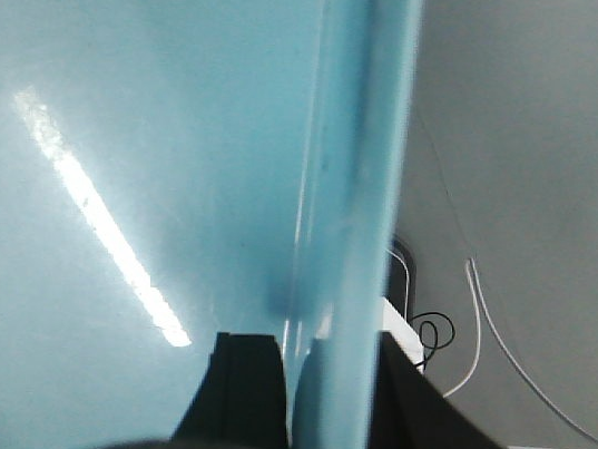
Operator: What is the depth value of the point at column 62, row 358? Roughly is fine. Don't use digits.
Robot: seven inches
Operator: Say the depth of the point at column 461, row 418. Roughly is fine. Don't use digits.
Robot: three inches
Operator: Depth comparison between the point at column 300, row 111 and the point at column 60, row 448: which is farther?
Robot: the point at column 60, row 448
